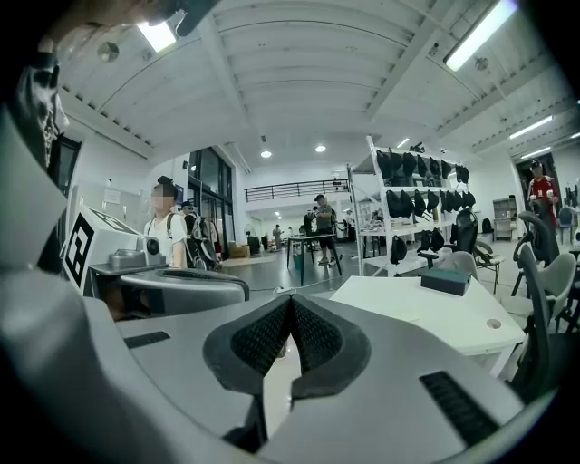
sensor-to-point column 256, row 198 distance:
5.95 m
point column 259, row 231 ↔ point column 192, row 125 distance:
5.09 m
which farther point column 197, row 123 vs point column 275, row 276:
Point column 275, row 276
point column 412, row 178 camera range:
1.30 m
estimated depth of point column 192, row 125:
1.43 m
